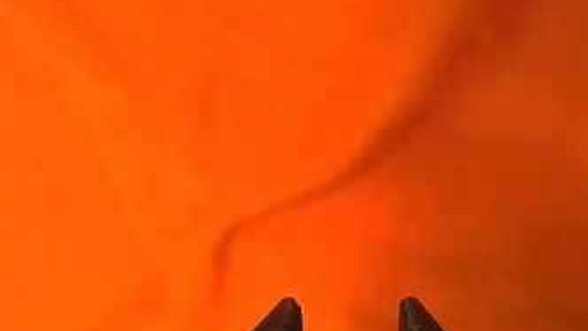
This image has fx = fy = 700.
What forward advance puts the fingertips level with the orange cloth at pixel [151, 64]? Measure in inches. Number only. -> 3.7
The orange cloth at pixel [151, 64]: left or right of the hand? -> left
